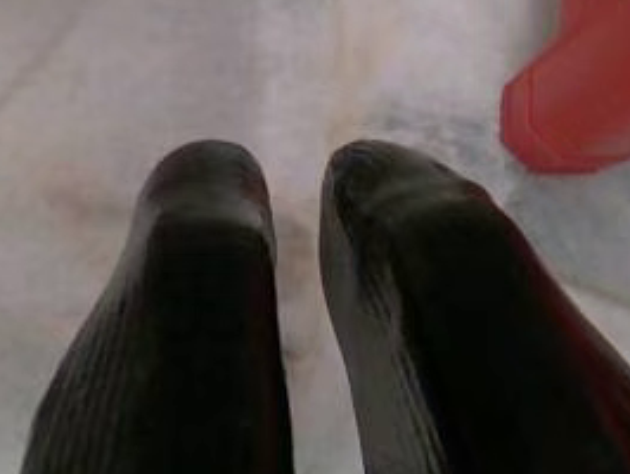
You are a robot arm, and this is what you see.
Relative to the point at (31, 460), the point at (571, 152) is further back by 55.2 centimetres.
As the crow flies, the point at (571, 152) to the point at (380, 29) is 15.7 centimetres.
The camera's distance to the point at (465, 167) comes out to 68.2 centimetres.
Along the camera's viewing axis, the point at (159, 41) is 66.7 centimetres out.
Looking at the point at (624, 43) and the point at (380, 29), the camera sits closer to the point at (624, 43).
The depth of the point at (477, 88) is 68.3 centimetres.
